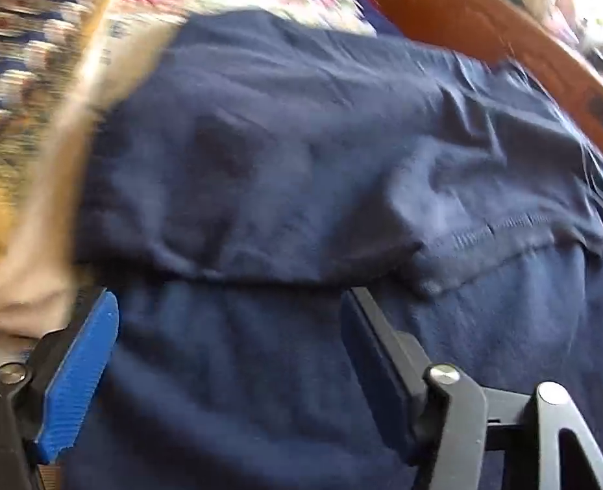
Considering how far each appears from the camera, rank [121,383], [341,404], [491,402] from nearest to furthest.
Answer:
[491,402], [121,383], [341,404]

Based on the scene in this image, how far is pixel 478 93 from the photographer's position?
1.149 ft

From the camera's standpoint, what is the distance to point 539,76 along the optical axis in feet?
3.908

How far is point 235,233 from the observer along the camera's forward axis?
0.544ft

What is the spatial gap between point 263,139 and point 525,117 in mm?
239

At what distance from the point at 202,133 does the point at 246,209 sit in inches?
1.57

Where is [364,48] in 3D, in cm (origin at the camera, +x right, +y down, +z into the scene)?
(6.0, -16.6, 31.6)

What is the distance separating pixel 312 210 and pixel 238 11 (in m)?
0.190

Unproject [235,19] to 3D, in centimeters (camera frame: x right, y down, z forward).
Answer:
(-4.4, -16.8, 26.5)

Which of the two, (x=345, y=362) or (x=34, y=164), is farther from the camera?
(x=345, y=362)

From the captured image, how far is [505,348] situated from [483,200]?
0.099 m

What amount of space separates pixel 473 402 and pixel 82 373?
0.276ft

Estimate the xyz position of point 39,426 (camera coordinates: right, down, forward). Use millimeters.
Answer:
(-46, 36, 58)

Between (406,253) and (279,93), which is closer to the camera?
(406,253)

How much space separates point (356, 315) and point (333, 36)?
277 millimetres

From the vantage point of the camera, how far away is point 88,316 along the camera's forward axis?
89 millimetres

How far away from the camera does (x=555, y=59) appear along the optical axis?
1111mm

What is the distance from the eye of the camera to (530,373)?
17.6 cm

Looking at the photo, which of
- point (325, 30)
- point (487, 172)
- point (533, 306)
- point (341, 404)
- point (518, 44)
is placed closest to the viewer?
point (341, 404)

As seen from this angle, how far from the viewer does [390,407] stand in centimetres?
8.1

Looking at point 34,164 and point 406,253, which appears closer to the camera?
point 34,164

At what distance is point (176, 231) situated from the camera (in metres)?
0.152

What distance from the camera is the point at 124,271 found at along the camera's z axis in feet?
0.463
